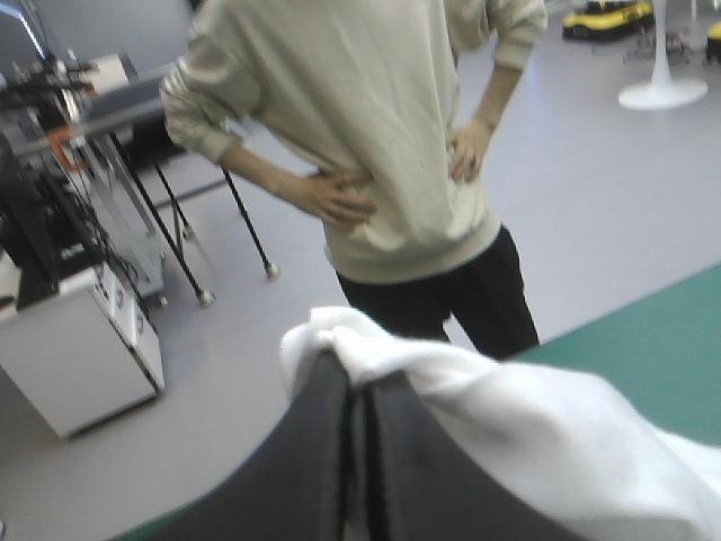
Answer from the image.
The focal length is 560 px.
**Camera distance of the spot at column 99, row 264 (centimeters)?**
231.7 centimeters

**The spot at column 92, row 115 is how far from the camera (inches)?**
98.5 inches

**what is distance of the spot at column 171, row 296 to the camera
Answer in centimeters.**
324.6 centimeters

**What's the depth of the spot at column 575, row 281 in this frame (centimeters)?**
239.1 centimeters

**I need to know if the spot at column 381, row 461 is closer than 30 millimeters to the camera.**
No

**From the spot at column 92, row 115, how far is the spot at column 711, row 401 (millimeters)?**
2544 millimeters

